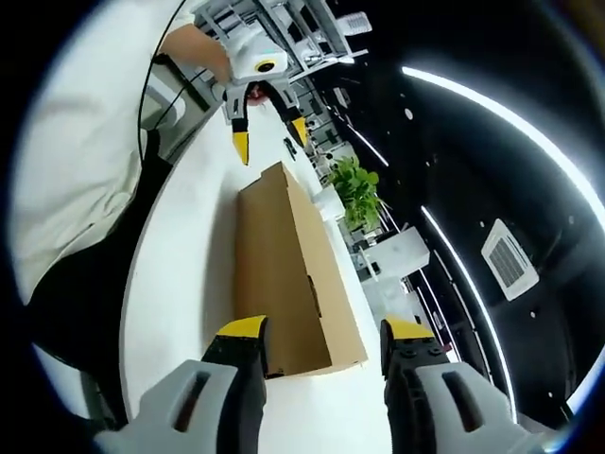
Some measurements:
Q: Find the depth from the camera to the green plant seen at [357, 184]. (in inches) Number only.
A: 33.1
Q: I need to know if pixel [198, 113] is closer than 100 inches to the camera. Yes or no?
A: yes
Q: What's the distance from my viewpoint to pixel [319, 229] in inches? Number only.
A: 13.0
